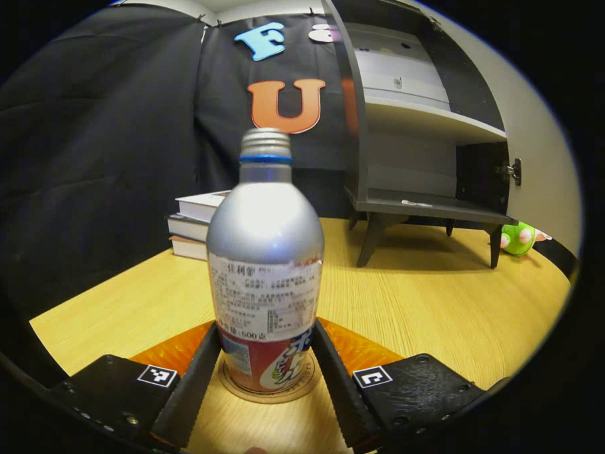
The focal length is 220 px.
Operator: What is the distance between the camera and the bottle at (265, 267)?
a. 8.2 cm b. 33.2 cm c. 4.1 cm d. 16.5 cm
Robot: a.
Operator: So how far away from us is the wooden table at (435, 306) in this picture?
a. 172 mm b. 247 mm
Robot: b.
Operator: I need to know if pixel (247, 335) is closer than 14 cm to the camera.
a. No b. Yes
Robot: b.
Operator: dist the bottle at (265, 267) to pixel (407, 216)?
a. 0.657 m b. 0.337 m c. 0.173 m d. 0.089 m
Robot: b.
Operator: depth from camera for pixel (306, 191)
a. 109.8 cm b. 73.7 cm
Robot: b.
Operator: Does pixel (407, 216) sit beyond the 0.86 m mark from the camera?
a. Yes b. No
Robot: b.
